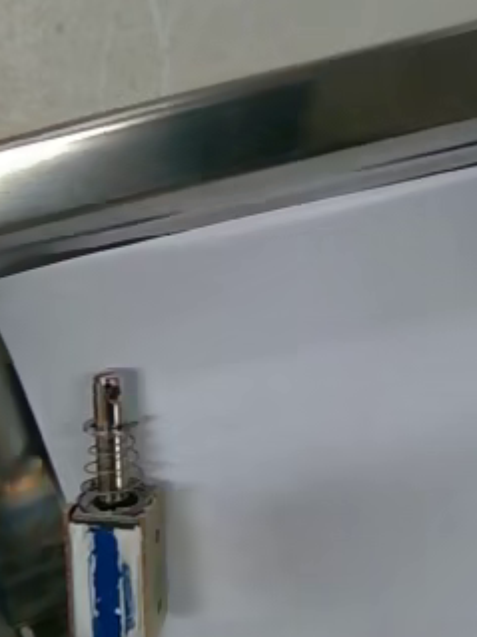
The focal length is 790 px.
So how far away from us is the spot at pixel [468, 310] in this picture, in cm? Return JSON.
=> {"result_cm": 14.2}
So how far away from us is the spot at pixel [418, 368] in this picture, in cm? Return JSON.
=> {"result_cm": 14.5}
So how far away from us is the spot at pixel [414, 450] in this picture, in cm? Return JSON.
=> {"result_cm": 14.9}
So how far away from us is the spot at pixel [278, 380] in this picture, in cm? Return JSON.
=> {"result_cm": 14.5}
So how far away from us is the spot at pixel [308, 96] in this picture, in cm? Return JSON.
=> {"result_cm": 10.5}
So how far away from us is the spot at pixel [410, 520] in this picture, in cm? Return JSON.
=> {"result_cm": 15.3}
